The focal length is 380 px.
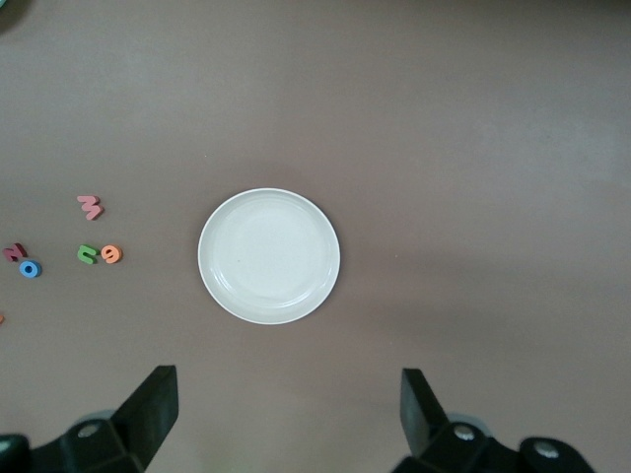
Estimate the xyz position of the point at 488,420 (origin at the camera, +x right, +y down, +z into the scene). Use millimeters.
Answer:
(279, 298, 619)

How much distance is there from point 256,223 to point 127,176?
0.631ft

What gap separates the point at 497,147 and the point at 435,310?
0.253 m

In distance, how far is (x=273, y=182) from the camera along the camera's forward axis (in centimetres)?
53.8

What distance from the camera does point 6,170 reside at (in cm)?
53.0

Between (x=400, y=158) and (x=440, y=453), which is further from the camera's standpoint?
(x=400, y=158)

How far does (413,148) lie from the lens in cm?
53.0

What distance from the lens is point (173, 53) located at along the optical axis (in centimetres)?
50.0

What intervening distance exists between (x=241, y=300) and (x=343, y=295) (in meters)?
0.153

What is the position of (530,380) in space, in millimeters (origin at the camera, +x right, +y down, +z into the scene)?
(340, 228, 604)

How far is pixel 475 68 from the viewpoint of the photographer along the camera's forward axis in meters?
0.508

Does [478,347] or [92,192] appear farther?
[478,347]

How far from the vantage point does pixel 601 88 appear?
1.691 feet

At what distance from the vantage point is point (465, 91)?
0.514m

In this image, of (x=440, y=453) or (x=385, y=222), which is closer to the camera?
(x=440, y=453)

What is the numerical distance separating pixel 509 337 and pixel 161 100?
0.618 metres

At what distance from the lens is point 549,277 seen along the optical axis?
0.570 meters

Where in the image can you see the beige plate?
(268, 254)
